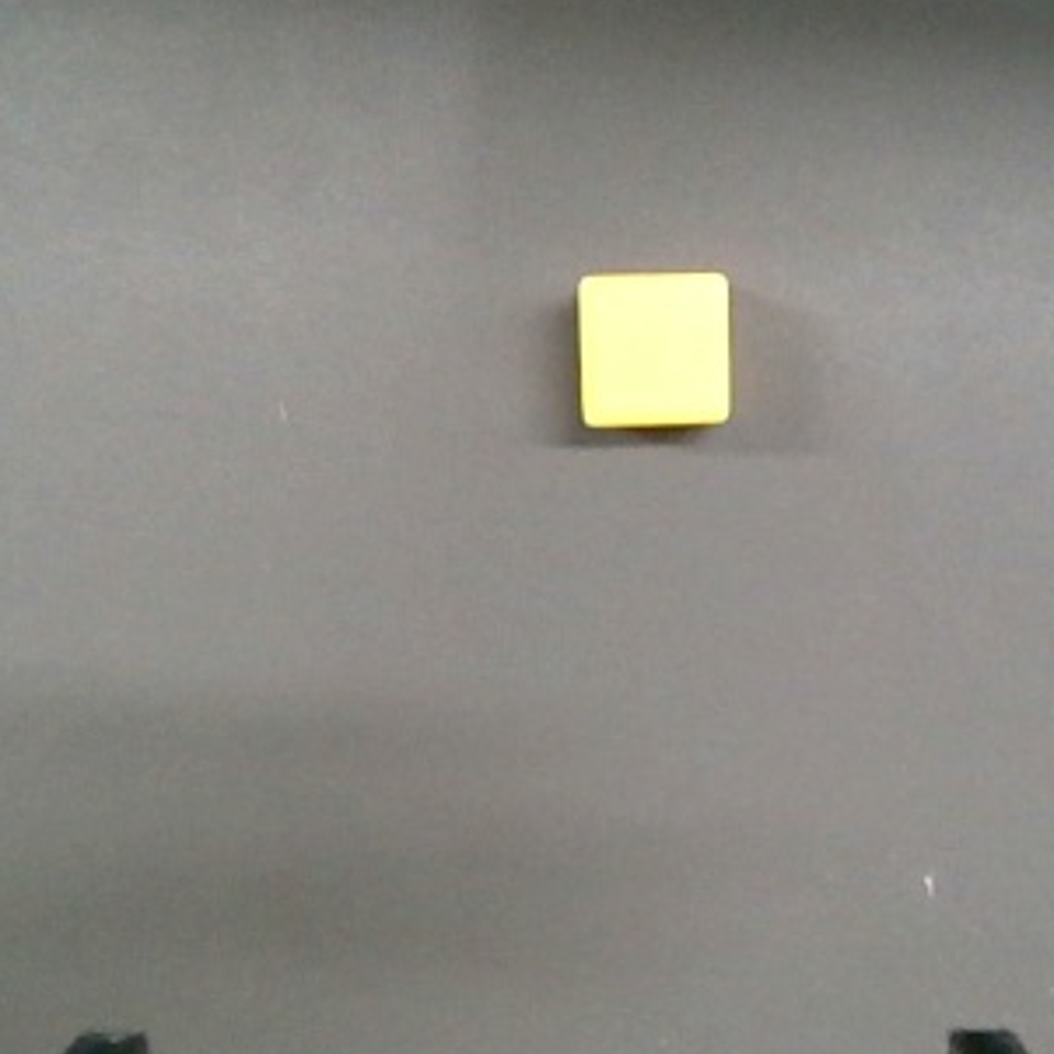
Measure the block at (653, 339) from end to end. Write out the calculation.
True size ≈ 5.2 cm
Edges: (653, 274), (653, 432)
Size in pixels = 432 - 274 = 158 px
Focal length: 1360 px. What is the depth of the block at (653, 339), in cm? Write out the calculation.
Depth = focal length × true size / size in pixels = 1360 × 5.2 / 158 = 44.8 cm
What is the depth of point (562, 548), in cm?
51.8
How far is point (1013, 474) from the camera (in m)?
0.505
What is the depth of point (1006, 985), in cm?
53.6
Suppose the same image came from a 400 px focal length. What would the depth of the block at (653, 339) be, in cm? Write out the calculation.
Depth = focal length × true size / size in pixels = 400 × 5.2 / 158 = 13.2 cm
